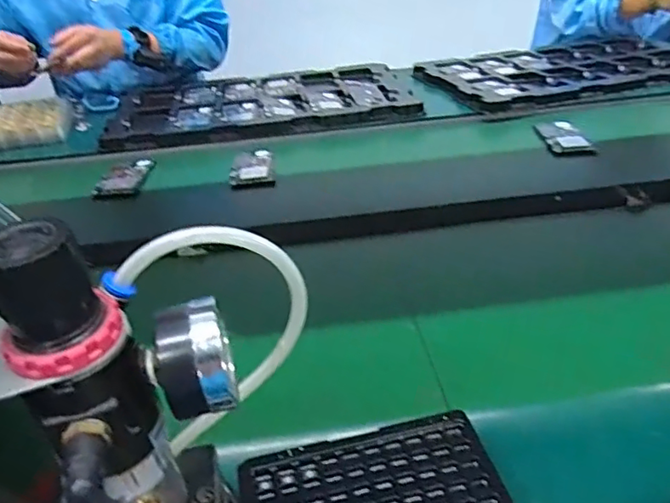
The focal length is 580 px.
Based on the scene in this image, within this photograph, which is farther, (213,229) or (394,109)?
(394,109)

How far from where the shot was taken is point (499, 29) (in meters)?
2.320

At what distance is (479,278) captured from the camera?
0.782 m

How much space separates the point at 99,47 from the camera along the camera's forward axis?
44.31 inches

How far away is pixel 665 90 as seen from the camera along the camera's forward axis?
102.5 centimetres

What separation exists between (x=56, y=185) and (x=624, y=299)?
1.065m

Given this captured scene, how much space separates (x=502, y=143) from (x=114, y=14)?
914mm

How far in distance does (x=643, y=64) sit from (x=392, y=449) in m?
1.084

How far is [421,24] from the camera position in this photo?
2.281 meters

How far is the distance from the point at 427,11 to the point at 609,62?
1.213 metres

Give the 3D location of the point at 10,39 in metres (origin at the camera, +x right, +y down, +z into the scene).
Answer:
(-0.600, -0.392, 1.078)

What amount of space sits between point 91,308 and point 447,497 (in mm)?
269

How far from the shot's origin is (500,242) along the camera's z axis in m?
0.769

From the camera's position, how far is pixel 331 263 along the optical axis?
74.3 cm

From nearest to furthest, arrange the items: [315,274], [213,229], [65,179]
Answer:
1. [213,229]
2. [315,274]
3. [65,179]

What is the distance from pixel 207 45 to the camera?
135.0cm

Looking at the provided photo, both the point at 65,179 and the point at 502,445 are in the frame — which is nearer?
the point at 502,445

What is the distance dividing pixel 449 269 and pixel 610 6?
3.120 feet

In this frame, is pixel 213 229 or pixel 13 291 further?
pixel 213 229

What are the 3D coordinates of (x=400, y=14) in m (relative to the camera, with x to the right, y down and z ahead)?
(0.250, -0.909, 2.239)

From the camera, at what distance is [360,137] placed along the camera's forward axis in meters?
0.983

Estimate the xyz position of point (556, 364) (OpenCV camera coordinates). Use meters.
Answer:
(0.251, 0.129, 0.661)

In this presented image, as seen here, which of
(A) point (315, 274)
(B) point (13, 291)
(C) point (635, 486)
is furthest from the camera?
(A) point (315, 274)
